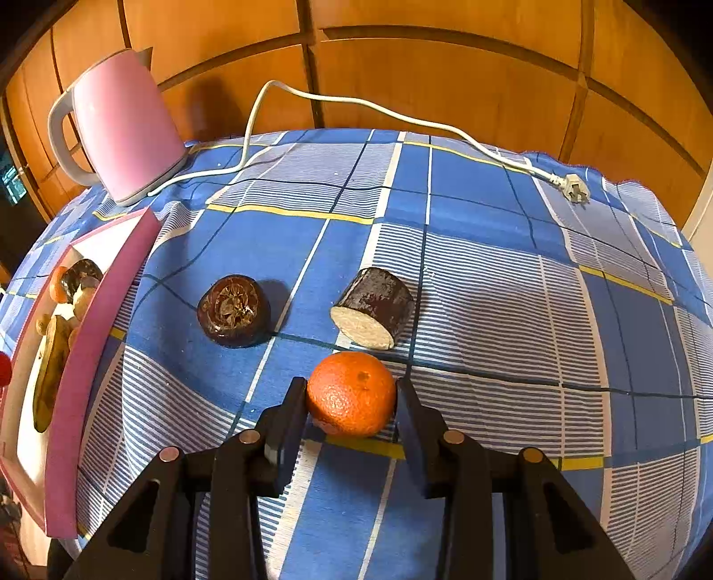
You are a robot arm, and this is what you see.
**Question:** I'd like to know the width of the orange @ (351,393).
**Answer:** Around 3.6 centimeters.

**Question:** Which is further off, the orange @ (351,393) or the tabletop @ (490,277)?
**Answer:** The tabletop.

